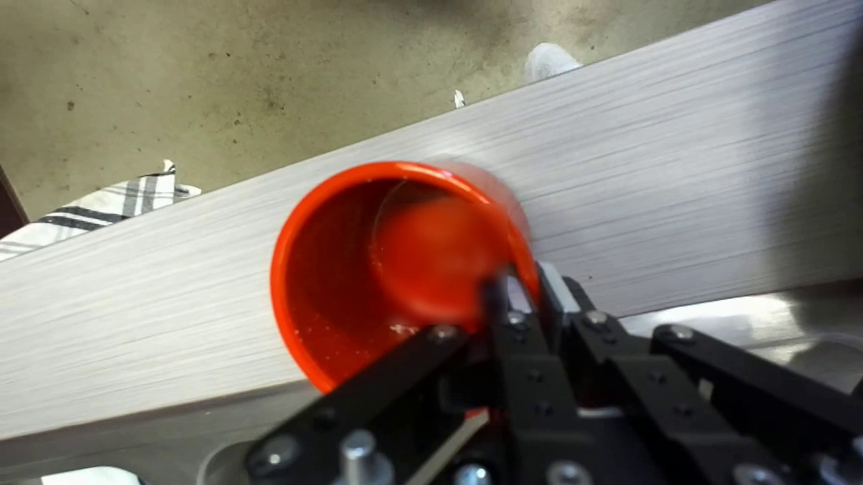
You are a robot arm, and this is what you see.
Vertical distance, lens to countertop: 9 inches
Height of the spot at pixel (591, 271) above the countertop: 0 inches
